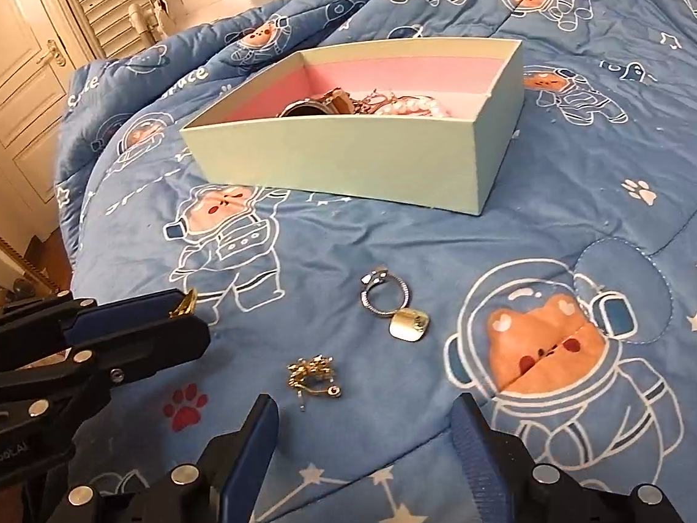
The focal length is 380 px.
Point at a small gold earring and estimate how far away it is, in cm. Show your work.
Location: (314, 376)
Endpoints: (293, 388), (333, 371)
Span in pixels = √((333 − 293)² + (388 − 371)²) = 43 px
Real span ≈ 1.7 cm
Depth = focal length × real span ÷ span in pixels = 380 × 1.7 ÷ 43 = 15.0 cm
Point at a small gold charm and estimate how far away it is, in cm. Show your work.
Location: (409, 327)
Endpoints: (390, 319), (427, 330)
Span in pixels = √((427 − 390)² + (330 − 319)²) = 39 px
Real span ≈ 1.5 cm
Depth = focal length × real span ÷ span in pixels = 380 × 1.5 ÷ 39 = 14.6 cm
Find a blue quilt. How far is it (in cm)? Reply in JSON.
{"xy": [670, 201], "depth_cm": 15.0}
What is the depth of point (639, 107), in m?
0.203
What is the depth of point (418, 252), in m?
0.164
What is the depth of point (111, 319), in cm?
13.5
